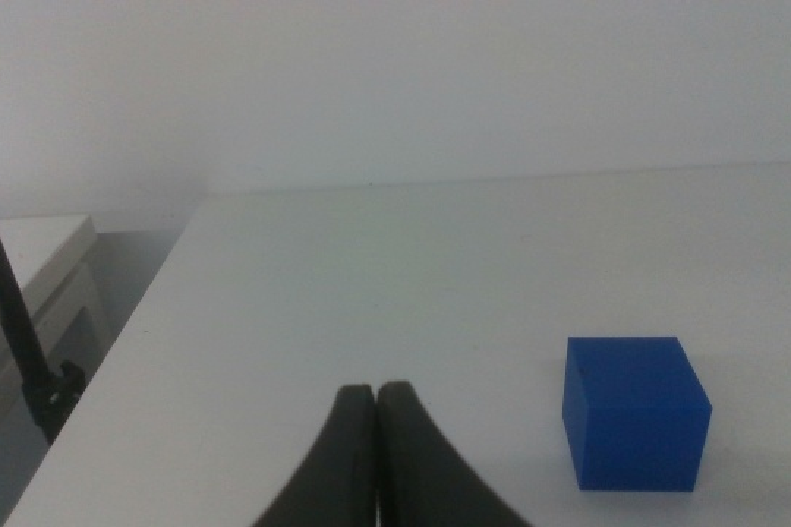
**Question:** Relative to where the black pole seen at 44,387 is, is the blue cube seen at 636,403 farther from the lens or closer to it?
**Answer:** Closer

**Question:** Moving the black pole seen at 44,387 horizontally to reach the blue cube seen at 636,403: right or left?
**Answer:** Right

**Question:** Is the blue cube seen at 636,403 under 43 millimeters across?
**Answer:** No

